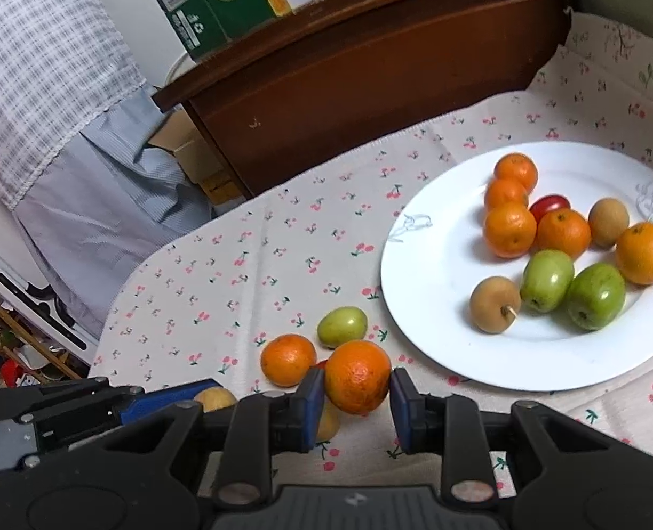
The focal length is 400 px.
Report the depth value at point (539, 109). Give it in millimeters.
I'd estimate 326 millimeters.
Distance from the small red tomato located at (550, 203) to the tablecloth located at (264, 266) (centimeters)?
Looks like 23.2 centimeters.
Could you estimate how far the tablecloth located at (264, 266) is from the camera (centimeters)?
Somewhere near 34.1 centimeters.
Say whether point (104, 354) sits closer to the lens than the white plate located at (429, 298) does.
No
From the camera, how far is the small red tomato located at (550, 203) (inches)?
8.4 inches from the camera.
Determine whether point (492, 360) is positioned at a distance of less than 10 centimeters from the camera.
No
